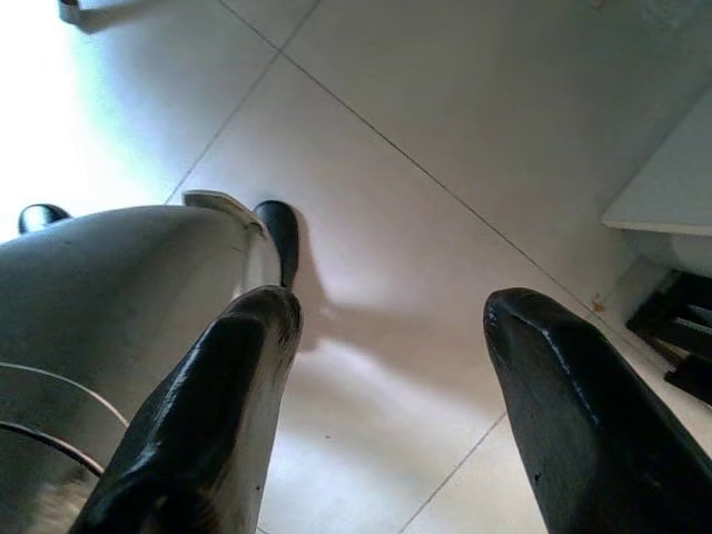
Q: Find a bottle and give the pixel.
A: The camera can't see the bottle from here.
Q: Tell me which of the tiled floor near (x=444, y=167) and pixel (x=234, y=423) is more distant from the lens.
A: the tiled floor near (x=444, y=167)
